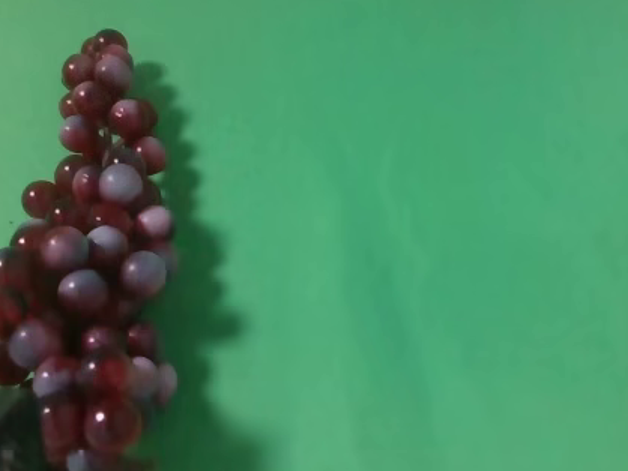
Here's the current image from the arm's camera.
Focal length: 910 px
1. Estimate the distance between the camera and the surface at x=90, y=458. Reply in plain English.
Seen from the camera, the surface at x=90, y=458 lies at a depth of 33.6 cm.
2. Tell me how far it is between the grapes located at x=89, y=261 and the surface at x=33, y=372. Reply in plain English.
Measured point to point, the grapes located at x=89, y=261 and the surface at x=33, y=372 are 4.8 cm apart.
3. does the surface at x=253, y=45 sit closer to the lens than the surface at x=508, y=365 does
True or false?
False
4. Check whether the distance from the camera to the grapes located at x=89, y=261 is below 79 cm. True or false?
True
5. From where this photo was taken, how far away is the surface at x=93, y=179? Reply in plain English.
The distance from the camera to the surface at x=93, y=179 comes out to 41.9 cm.
6. Depth estimate for the surface at x=553, y=48, please. Reply in plain English.
The distance from the camera to the surface at x=553, y=48 is 48.9 cm.
